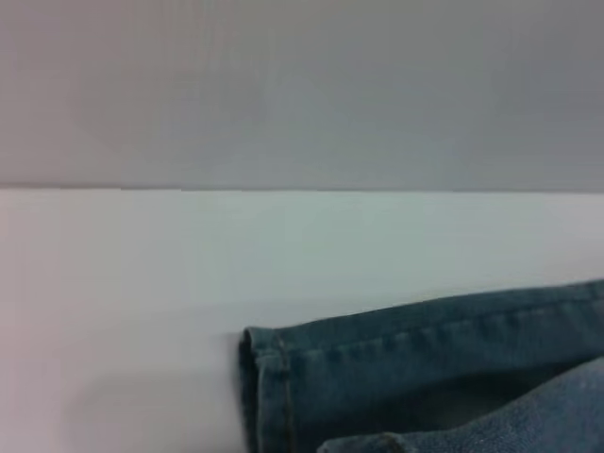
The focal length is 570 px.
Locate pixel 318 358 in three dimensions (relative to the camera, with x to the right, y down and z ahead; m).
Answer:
(0.012, 0.069, 0.308)

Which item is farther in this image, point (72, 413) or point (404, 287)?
point (404, 287)

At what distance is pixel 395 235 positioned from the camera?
1.232 ft

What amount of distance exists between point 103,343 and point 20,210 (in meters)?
0.099

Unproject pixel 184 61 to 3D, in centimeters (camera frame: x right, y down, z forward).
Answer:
(-5.6, -8.4, 29.0)

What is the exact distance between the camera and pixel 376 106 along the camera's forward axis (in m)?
0.335

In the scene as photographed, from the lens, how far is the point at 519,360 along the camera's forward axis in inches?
13.40

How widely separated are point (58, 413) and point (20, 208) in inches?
4.98

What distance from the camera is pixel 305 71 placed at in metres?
0.307

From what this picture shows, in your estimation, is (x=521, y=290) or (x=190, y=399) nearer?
(x=190, y=399)

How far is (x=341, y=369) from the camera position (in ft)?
1.009

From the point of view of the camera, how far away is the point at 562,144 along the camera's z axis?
1.299 ft

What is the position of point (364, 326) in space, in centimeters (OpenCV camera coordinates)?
(3.9, 5.5, 32.7)

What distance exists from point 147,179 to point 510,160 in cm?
24.3

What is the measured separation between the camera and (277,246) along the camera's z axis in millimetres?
349

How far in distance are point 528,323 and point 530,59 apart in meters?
0.157

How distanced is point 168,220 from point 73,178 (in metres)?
0.059

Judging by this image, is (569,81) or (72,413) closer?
(72,413)

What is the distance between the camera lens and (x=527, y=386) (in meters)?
0.335

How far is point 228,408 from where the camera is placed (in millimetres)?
279

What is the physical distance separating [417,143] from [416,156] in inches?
0.48
